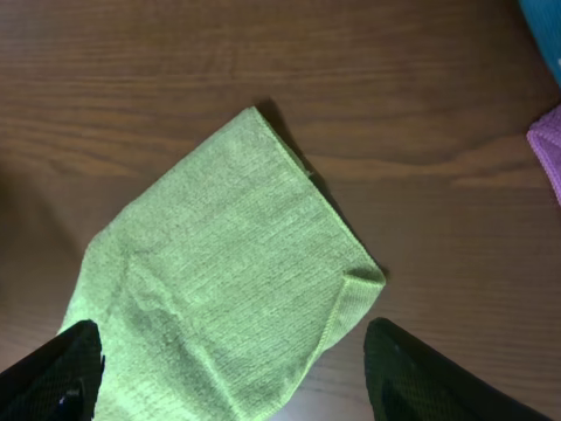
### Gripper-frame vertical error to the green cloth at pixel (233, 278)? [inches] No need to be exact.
4 inches down

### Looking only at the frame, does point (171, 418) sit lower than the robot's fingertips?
yes

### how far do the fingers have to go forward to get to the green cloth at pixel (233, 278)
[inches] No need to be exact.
8 inches

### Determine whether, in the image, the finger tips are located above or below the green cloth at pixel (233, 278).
below

